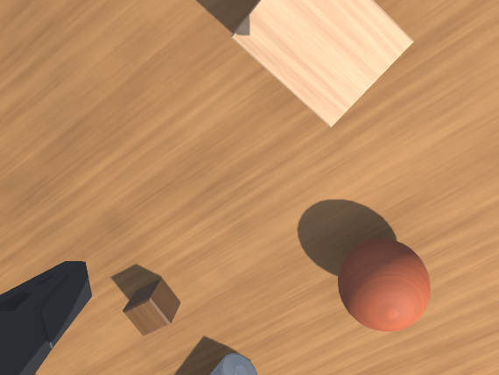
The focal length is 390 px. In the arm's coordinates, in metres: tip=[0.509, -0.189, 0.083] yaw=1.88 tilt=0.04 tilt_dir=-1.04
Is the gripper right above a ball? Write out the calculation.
Ball: at (383, 285)
Going straight down, the gripper lands at: (303, 131)
Gap right in the picture ≈ 0.047 m
Gap up in the picture ≈ -0.077 m
Picture right, in the arm's axes = (cos(yaw), sin(yaw)) = (cos(1.88), sin(1.88)) = (-0.304, 0.953)
Picture up, in the arm's axes = (-sin(yaw), cos(yaw)) = (-0.953, -0.304)
Move = gap right × picture right + gap up × picture up = 0.047 × (-0.304, 0.953) + (-0.077) × (-0.953, -0.304) = (0.059, 0.068) m
New position = tip + move = (0.509, -0.189) + (0.059, 0.068) = (0.568, -0.121) m
Distance to move = √(0.059² + 0.068²) = 0.090 m
Lined up (within 0.02 m)? 0.090 ≥ 0.02, so no
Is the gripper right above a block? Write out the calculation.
Block: at (321, 36)
Going straight down, the gripper lands at: (303, 131)
Gap right in the picture ≈ 0.009 m
Gap up in the picture ≈ 0.058 m
Picture right, in the arm's axes = (cos(yaw), sin(yaw)) = (cos(1.88), sin(1.88)) = (-0.304, 0.953)
Picture up, in the arm's axes = (-sin(yaw), cos(yaw)) = (-0.953, -0.304)
Move = gap right × picture right + gap up × picture up = 0.009 × (-0.304, 0.953) + 0.058 × (-0.953, -0.304) = (-0.058, -0.009) m
New position = tip + move = (0.509, -0.189) + (-0.058, -0.009) = (0.451, -0.198) m
Distance to move = √((-0.058)² + (-0.009)²) = 0.059 m
Lined up (within 0.02 m)? 0.059 ≥ 0.02, so no
